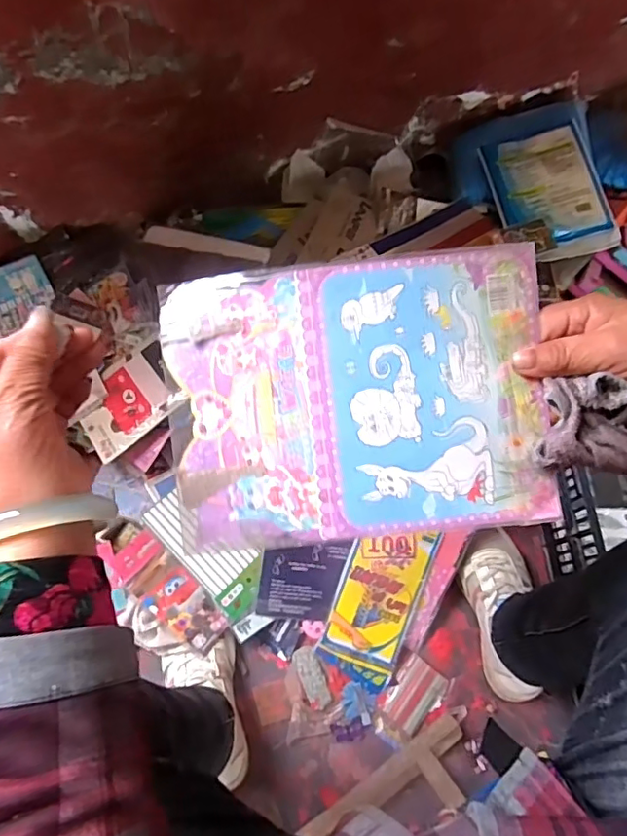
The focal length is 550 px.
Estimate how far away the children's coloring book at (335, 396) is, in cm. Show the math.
Endpoints: (179, 459), (547, 421)
Physical size ≈ 23.2 cm
Size in pixels = sqrt((547 - 179)^2 + (459 - 421)^2) = 370 px
Distance = focal length * physical size / size in pixels = 550 * 23.2 / 370 = 34.5 cm
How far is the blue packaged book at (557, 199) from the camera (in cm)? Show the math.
Endpoints: (542, 128), (585, 255)
Physical size ≈ 19.9 cm
Size in pixels = sqrt((585 - 542)^2 + (255 - 128)^2) = 134 px
Distance = focal length * physical size / size in pixels = 550 * 19.9 / 134 = 81.7 cm
